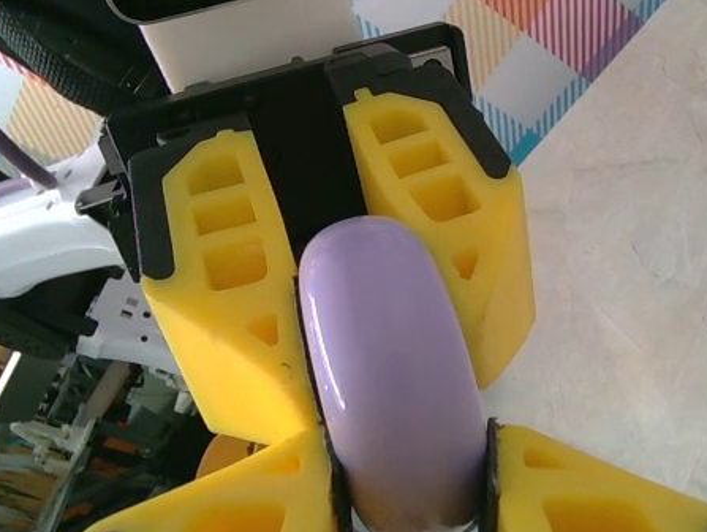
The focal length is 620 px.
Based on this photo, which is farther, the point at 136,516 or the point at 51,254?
the point at 51,254

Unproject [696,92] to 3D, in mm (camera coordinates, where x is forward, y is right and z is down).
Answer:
(496, 291, -147)

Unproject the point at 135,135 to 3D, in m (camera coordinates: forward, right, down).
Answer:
(0.144, -0.050, -0.030)

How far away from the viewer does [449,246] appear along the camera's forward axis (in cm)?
10.4

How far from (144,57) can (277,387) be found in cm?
17.8

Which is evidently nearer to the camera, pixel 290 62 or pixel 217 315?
pixel 217 315

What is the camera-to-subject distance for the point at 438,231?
106 millimetres

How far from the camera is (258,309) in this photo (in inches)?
3.94

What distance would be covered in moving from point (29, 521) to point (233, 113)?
3802mm

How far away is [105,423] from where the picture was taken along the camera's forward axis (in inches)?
153.27

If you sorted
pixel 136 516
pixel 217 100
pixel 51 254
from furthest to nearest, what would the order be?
pixel 51 254, pixel 217 100, pixel 136 516

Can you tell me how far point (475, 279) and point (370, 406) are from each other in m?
0.031

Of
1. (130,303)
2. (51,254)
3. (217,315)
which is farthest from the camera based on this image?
(130,303)

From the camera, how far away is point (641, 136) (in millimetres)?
537

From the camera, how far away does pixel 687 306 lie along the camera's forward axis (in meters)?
0.421

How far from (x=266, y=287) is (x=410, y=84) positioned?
58 millimetres

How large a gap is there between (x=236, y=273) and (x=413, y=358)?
0.143 feet

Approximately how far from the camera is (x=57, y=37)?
0.729 ft

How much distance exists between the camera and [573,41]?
2.222 ft

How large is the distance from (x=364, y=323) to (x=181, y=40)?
9.9 centimetres

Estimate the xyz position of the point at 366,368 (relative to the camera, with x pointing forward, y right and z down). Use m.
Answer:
(0.079, 0.002, 0.013)

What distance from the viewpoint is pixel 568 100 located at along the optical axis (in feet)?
2.366
